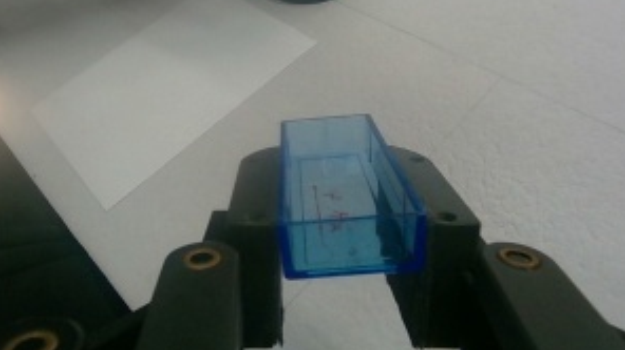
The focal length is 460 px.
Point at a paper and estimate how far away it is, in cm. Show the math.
Pixel: (131, 112)
Opposite edges: (69, 159), (263, 12)
Apparent size = sqrt((263 - 69)^2 + (159 - 12)^2) = 243 px
Physical size: about 14.4 cm
Depth = focal length * physical size / apparent size = 460 * 14.4 / 243 = 27.3 cm
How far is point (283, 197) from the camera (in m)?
0.087
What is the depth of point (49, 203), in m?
0.236
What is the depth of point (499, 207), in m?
0.190
